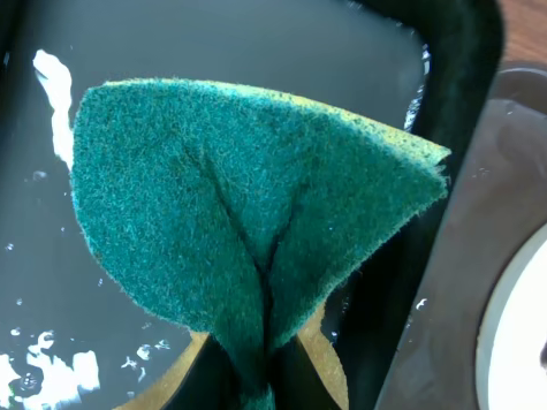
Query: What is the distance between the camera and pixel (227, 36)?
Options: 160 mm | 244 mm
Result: 160 mm
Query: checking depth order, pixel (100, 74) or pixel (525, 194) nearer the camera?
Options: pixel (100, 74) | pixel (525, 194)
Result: pixel (100, 74)
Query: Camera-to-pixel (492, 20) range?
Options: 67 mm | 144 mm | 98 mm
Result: 144 mm
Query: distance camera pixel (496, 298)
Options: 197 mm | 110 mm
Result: 197 mm
